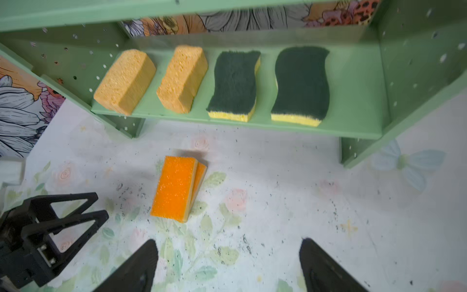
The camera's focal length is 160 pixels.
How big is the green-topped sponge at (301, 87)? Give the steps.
Actual size ≈ 11.2 cm
Edges: (298, 123), (305, 46)
Size in the image = √((305 − 298)² + (123 − 46)²) = 77 px
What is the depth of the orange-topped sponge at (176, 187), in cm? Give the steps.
Actual size ≈ 7.1 cm
Edges: (158, 183), (192, 191)
Size in the image = √((192 − 158)² + (191 − 183)²) = 35 px
Depth = focal length × actual size / size in the image = 160 × 7.1 / 35 = 32.5 cm
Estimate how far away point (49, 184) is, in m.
0.44
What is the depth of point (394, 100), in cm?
20.6
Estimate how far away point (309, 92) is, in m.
0.21
